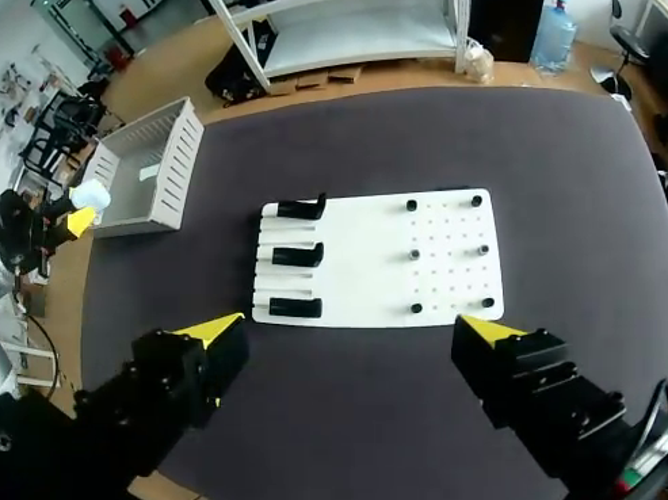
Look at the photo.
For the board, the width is 6 inches.
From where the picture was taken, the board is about 13 inches away.
